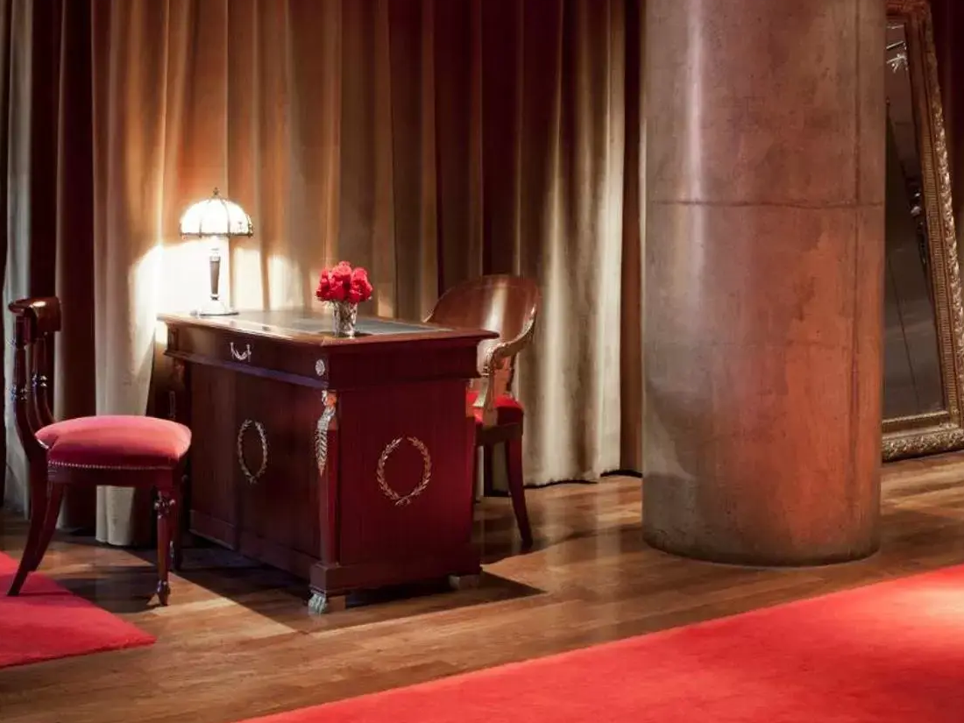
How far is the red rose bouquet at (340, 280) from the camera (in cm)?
565.6
